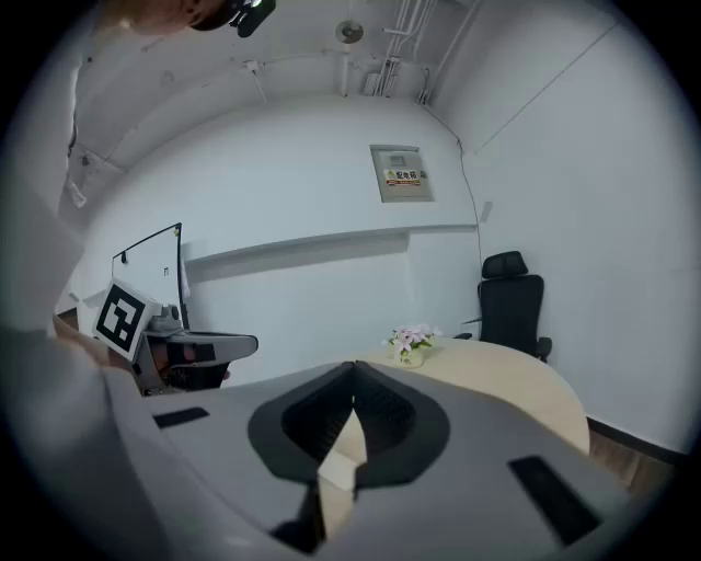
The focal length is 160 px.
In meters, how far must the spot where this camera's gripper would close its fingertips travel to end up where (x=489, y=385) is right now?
0.578

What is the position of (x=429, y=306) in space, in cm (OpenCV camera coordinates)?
(57.7, 20.6, 117.0)

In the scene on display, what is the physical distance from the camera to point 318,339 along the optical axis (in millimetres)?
1129

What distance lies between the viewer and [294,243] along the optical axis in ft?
3.629

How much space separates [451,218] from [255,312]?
1659 millimetres

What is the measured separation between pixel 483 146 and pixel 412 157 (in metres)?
0.643

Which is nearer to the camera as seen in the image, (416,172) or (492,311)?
(492,311)

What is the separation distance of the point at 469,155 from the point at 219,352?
1.977 meters

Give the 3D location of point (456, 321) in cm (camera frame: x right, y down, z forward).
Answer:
(82.1, 34.1, 117.5)

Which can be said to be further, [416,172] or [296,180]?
[416,172]

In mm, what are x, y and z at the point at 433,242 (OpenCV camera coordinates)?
(614, -278, 1182)

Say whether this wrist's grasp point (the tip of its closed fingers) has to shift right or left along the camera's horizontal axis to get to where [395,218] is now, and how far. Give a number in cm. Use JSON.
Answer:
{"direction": "right", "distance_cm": 30.8}

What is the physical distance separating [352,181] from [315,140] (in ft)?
1.651

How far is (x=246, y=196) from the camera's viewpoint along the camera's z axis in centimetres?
99.9

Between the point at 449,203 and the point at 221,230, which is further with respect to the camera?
the point at 449,203

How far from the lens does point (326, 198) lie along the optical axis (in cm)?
106.7

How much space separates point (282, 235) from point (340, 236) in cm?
38.8

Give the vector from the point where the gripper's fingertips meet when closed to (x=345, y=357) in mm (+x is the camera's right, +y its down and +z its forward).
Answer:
(-34, 368, 724)

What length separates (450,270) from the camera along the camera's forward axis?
1.186 metres

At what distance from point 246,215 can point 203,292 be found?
708 millimetres

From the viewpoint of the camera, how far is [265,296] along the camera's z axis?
3.629 ft

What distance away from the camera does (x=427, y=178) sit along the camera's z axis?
3.978 ft

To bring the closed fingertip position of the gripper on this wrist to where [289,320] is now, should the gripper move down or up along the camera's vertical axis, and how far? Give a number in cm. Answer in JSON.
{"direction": "down", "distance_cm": 24.3}

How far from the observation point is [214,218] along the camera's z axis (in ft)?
3.145

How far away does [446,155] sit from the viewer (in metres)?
1.224
